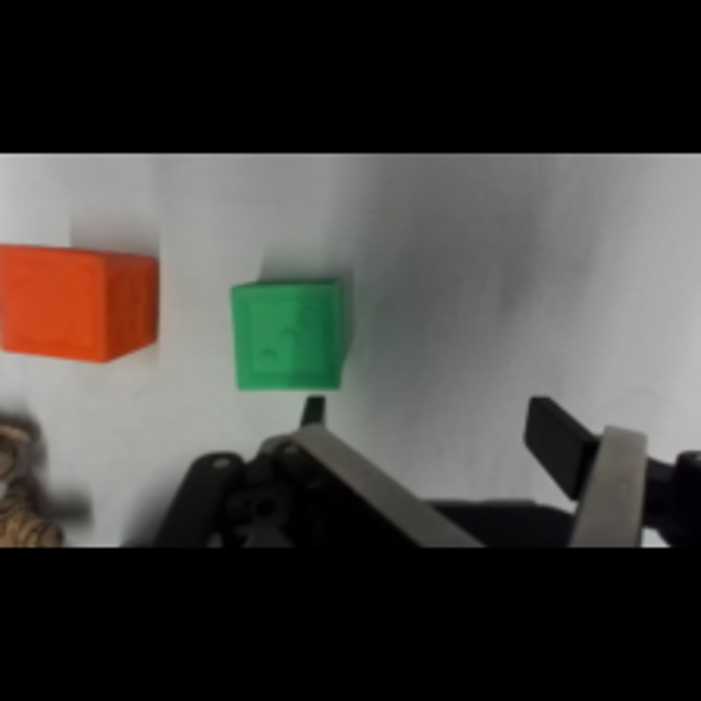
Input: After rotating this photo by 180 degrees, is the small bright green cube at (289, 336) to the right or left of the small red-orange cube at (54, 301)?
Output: Left.
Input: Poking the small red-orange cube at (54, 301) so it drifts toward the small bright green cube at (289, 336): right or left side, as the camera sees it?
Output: Left.
